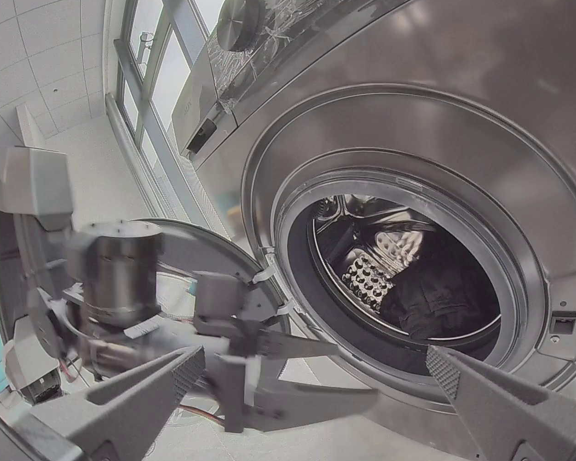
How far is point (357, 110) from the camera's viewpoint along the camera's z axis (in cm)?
15.9

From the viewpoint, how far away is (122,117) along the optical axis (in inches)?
121.07

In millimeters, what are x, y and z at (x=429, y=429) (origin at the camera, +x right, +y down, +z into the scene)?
(262, 386, 324)

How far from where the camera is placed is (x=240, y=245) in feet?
1.480

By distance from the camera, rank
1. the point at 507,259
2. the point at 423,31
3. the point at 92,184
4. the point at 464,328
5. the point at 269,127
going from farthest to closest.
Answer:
the point at 92,184 > the point at 464,328 > the point at 269,127 > the point at 507,259 > the point at 423,31

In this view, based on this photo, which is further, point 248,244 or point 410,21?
point 248,244

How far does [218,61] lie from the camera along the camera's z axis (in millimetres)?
226

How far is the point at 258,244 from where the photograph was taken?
39.9 centimetres

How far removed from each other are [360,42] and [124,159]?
4070mm

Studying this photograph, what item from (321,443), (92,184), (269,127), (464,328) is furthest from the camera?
(92,184)

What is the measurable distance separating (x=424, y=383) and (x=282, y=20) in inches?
17.81

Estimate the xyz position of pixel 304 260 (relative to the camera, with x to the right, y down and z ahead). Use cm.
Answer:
(2.5, 4.7, 37.0)

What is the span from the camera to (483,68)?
0.087 metres

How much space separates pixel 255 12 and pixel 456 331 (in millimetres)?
462

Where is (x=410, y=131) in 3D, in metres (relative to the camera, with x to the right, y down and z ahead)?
(0.082, -0.067, 0.141)

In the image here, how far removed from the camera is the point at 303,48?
15.3cm

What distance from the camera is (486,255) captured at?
0.143 metres

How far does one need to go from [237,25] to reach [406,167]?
0.194 metres

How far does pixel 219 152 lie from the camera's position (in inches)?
12.72

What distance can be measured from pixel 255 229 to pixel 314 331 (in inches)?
8.91

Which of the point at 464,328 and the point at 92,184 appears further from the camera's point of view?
the point at 92,184

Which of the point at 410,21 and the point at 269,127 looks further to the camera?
the point at 269,127

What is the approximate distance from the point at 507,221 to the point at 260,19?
247 millimetres
